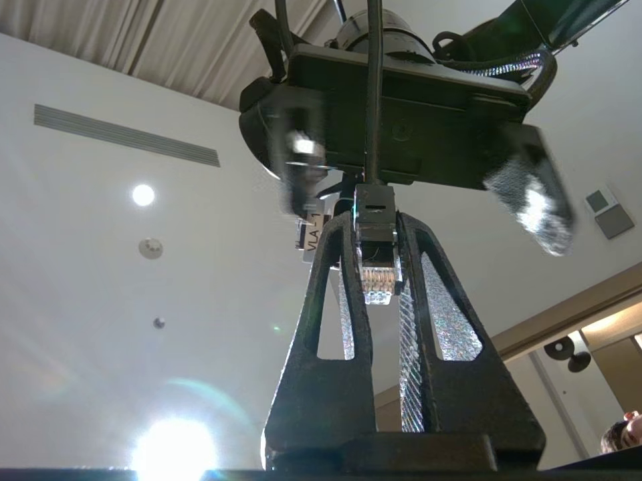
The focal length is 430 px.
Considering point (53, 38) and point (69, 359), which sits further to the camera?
point (53, 38)

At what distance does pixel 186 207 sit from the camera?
2091 mm

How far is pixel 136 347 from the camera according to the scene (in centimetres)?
164.1

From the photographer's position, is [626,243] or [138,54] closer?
[626,243]

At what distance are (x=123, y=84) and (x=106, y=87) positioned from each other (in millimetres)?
98

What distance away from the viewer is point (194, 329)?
5.905 ft

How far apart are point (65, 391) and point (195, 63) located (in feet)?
5.654

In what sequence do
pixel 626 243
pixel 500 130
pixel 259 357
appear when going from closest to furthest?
pixel 500 130 → pixel 626 243 → pixel 259 357

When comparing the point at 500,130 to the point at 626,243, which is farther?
the point at 626,243

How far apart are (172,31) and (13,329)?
153.6 cm

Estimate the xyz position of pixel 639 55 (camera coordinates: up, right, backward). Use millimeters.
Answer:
(587, 1011, -1319)

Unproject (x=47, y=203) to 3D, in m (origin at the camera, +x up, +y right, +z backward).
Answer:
(0.146, -1.078, -1.749)

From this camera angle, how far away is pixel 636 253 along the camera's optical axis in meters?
1.345

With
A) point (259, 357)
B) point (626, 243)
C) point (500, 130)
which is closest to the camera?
point (500, 130)

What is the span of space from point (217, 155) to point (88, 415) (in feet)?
4.605

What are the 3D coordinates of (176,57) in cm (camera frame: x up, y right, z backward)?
(96.6, -75.9, -231.0)

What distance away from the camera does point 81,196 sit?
1.842 metres

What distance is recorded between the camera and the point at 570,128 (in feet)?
4.787

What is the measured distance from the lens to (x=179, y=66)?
2362 mm

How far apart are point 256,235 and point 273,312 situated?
0.426 metres

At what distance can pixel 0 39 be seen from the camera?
6.673 feet

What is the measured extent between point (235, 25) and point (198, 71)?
347 millimetres

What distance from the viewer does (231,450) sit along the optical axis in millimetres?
1629
